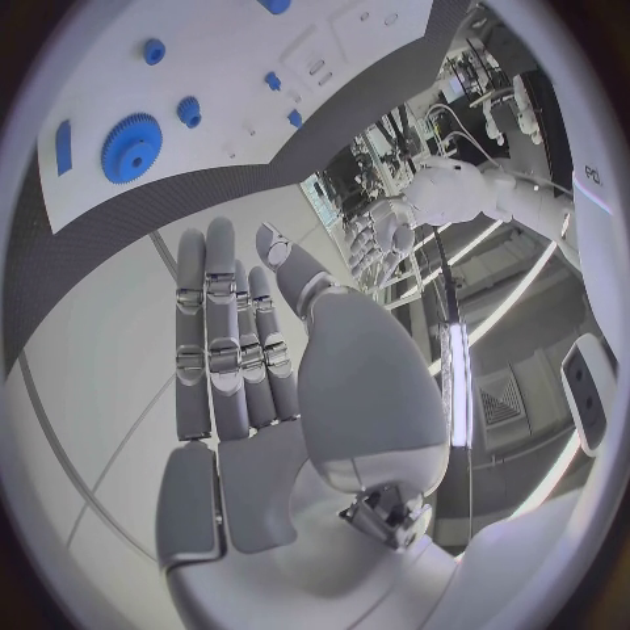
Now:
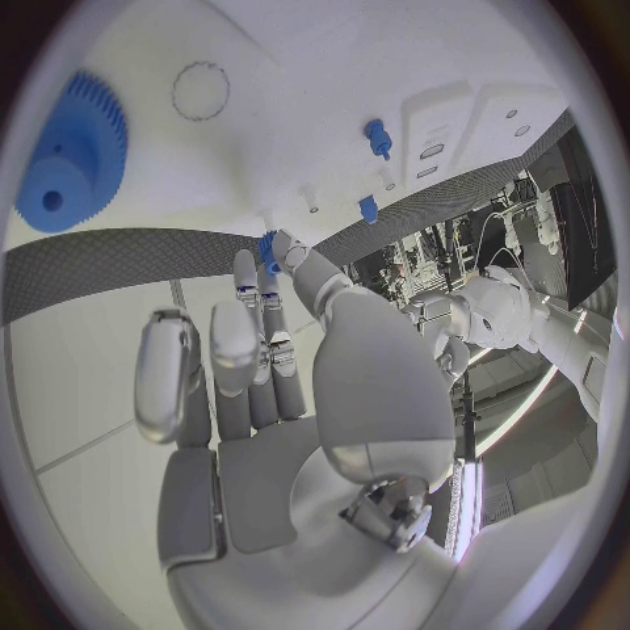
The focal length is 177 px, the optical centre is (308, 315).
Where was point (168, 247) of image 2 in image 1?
[169, 193]
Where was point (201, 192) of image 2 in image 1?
[186, 150]
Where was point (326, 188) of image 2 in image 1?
[257, 118]
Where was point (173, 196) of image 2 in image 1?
[172, 158]
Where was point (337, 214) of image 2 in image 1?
[275, 131]
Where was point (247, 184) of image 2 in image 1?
[209, 136]
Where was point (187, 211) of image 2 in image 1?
[179, 164]
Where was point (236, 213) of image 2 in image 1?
[206, 155]
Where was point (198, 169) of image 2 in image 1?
[183, 139]
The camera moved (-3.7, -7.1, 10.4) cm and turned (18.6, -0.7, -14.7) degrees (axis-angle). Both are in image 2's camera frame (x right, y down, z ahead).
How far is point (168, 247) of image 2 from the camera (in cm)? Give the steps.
Same point in image 1: (169, 193)
Lens distortion: too large to triangulate
Estimated depth: about 12.9 cm
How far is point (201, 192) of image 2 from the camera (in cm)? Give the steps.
Same point in image 1: (186, 150)
Lens distortion: too large to triangulate
Estimated depth: about 9.2 cm
